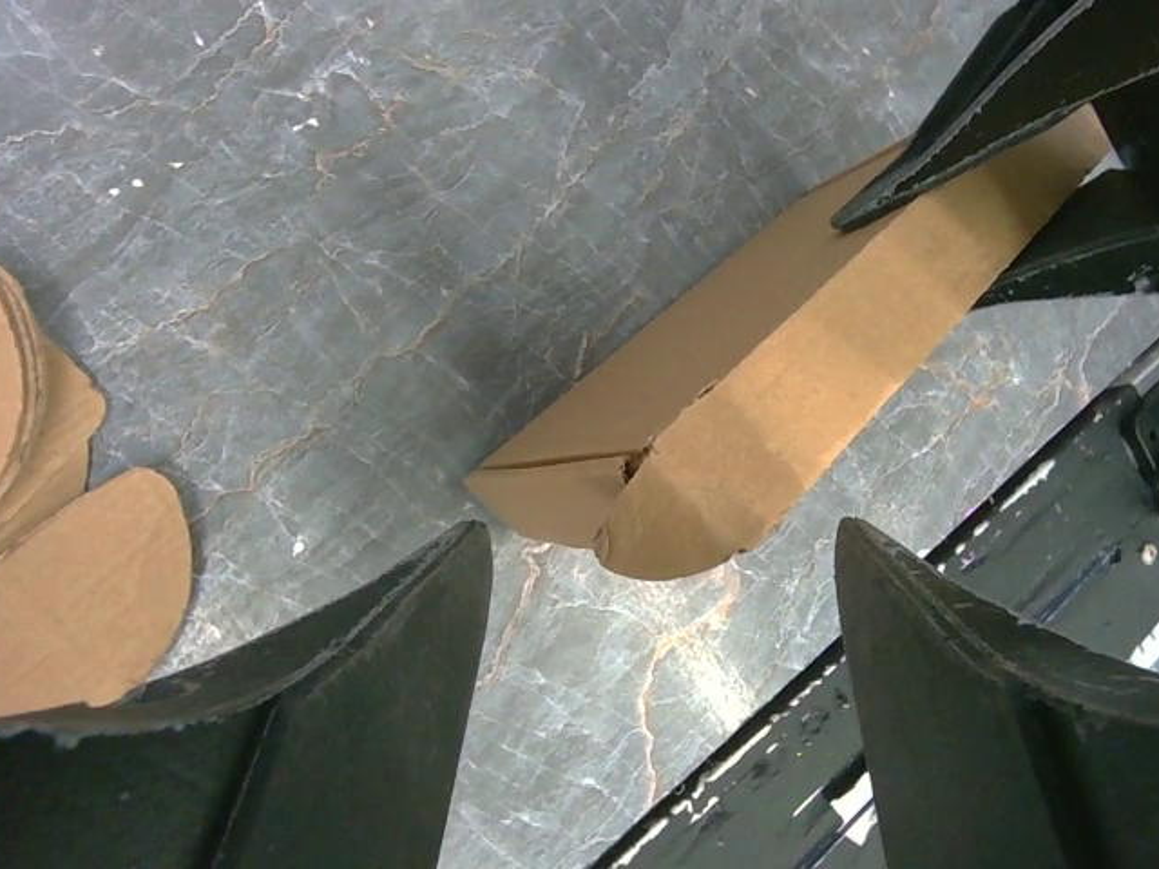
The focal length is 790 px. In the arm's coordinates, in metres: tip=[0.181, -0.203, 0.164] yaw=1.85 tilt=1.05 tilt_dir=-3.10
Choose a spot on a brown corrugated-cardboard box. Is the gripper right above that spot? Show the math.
Brown corrugated-cardboard box: pixel (665, 462)
Going straight down, the gripper lands at: (630, 534)
Offset right in the image ≈ 0.005 m
Offset up in the image ≈ 0.015 m
Image right, in the arm's axes = (cos(yaw), sin(yaw)) = (cos(1.85), sin(1.85)) = (-0.276, 0.961)
Image up, in the arm's axes = (-sin(yaw), cos(yaw)) = (-0.961, -0.276)
Move = offset right × image right + offset up × image up = 0.005 × (-0.276, 0.961) + 0.015 × (-0.961, -0.276) = (-0.016, 0.001) m
Goal = tip + move = (0.181, -0.203) + (-0.016, 0.001) = (0.165, -0.202) m
Distance to move = √((-0.016)² + 0.001²) = 0.016 m
Lined up (within 0.02 m)? 0.016 < 0.02, so yes
